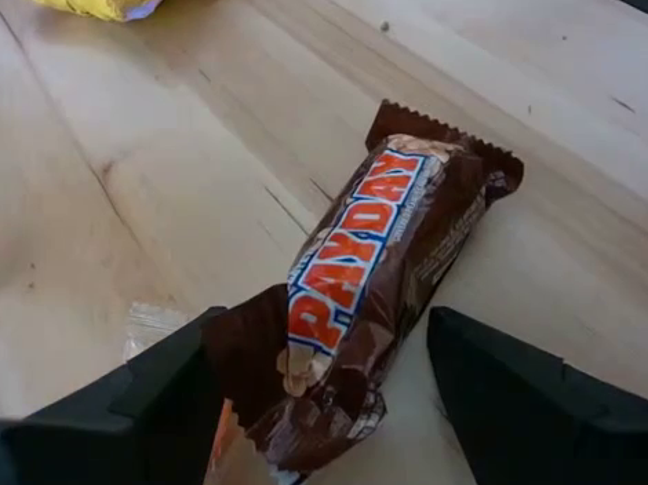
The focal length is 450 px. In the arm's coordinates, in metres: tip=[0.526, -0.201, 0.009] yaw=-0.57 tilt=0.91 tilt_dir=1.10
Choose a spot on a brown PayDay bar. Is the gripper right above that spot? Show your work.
Brown PayDay bar: pixel (301, 346)
Going straight down, the gripper lands at: (331, 325)
Gap right in the image ≈ -0.005 m
Gap up in the image ≈ -0.012 m
Image right, in the arm's axes = (cos(yaw), sin(yaw)) = (cos(-0.57), sin(-0.57)) = (0.842, -0.540)
Image up, in the arm's axes = (-sin(yaw), cos(yaw)) = (0.540, 0.842)
Move = gap right × image right + gap up × image up = -0.005 × (0.842, -0.540) + (-0.012) × (0.540, 0.842) = (-0.011, -0.007) m
Goal = tip + move = (0.526, -0.201) + (-0.011, -0.007) = (0.515, -0.208) m
Length of the move = √((-0.011)² + (-0.007)²) = 0.013 m
Lined up (within 0.02 m)? 0.013 < 0.02, so yes
